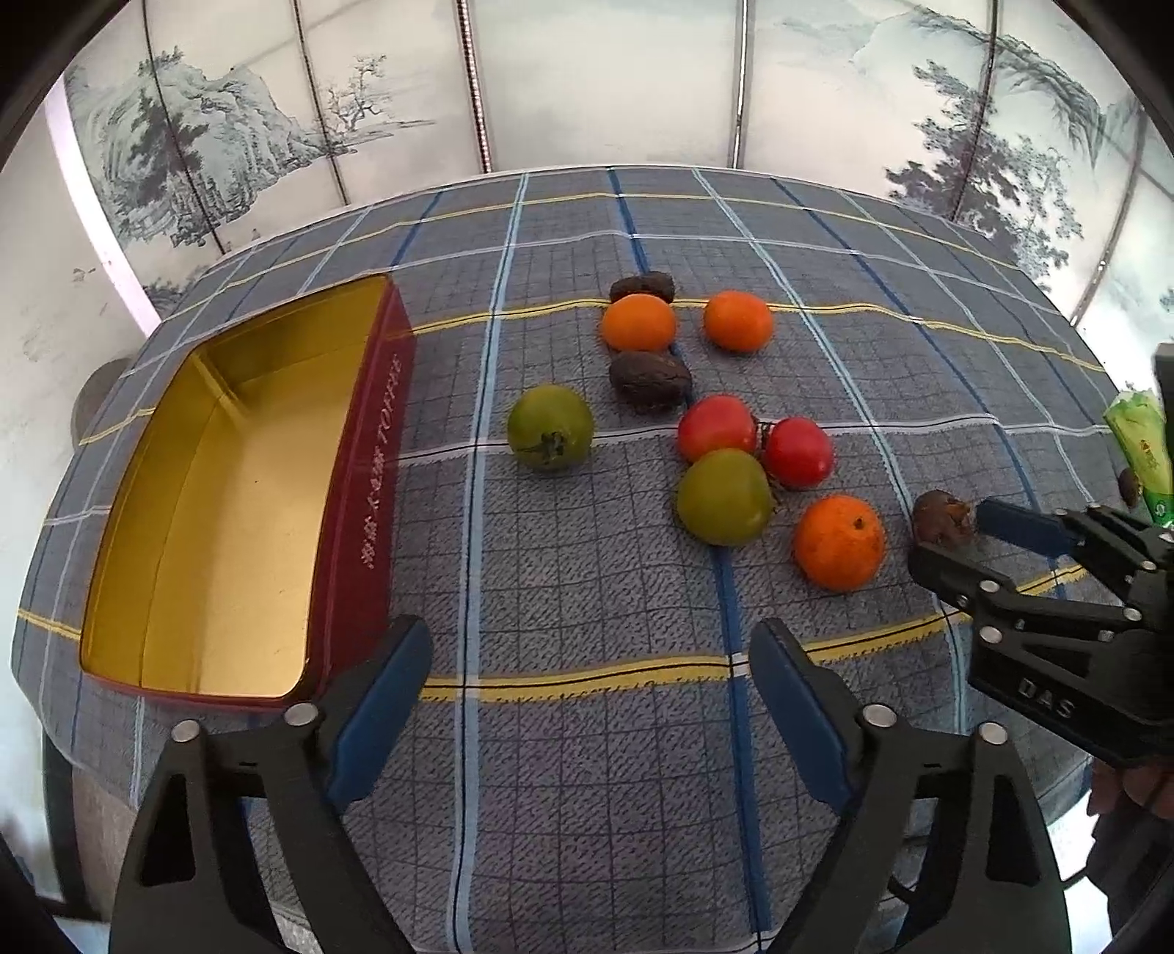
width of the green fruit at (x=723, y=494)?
About 3.5cm

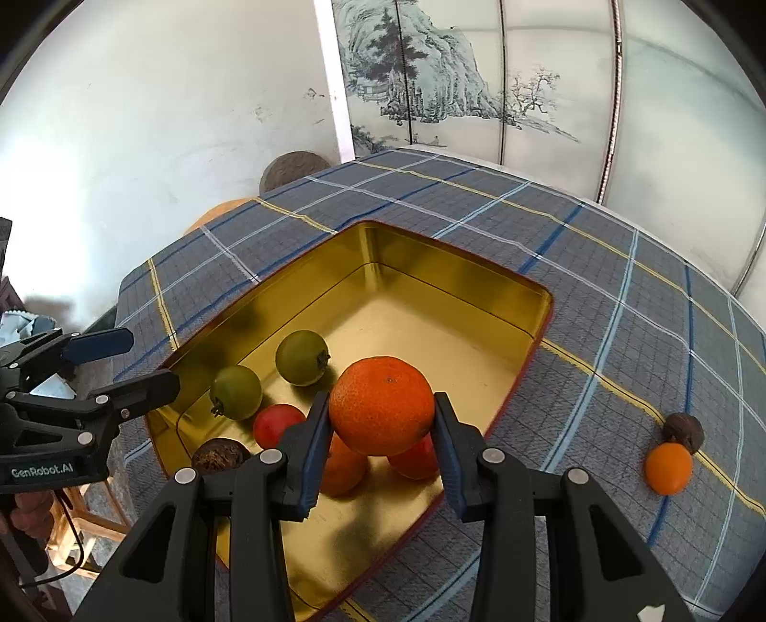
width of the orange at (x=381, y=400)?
About 3.7cm

